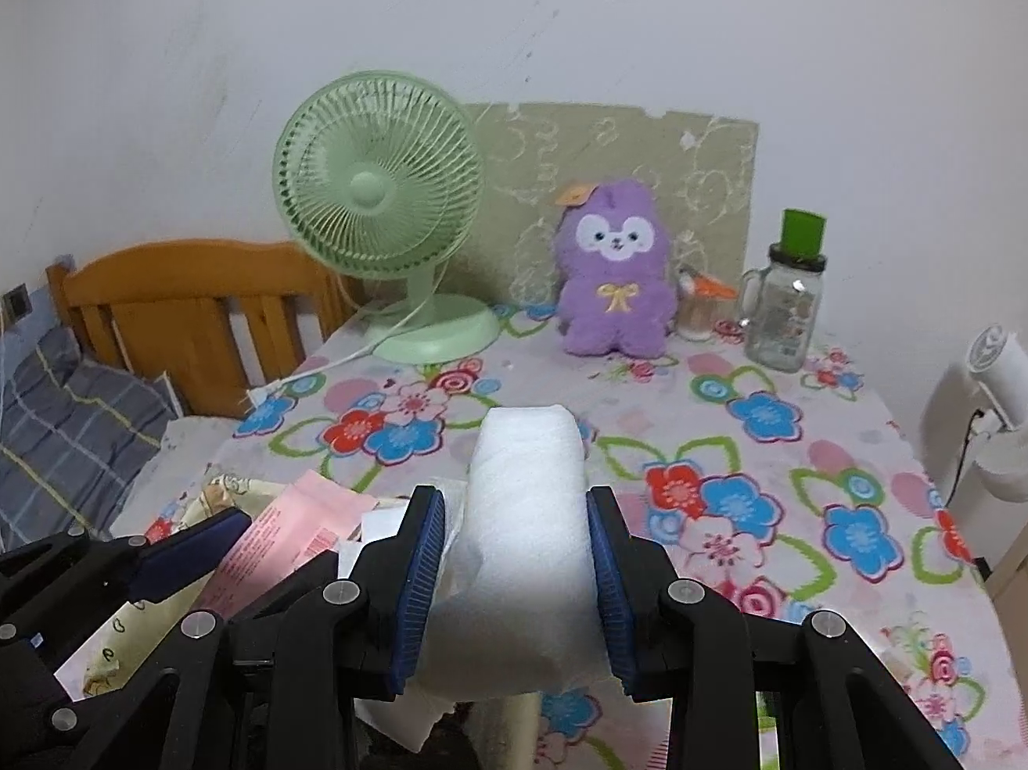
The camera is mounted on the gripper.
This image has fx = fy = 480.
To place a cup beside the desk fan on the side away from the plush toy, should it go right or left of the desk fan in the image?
Left.
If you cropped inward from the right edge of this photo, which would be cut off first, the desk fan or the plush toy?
The plush toy.
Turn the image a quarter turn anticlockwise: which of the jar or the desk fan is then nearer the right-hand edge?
The jar.
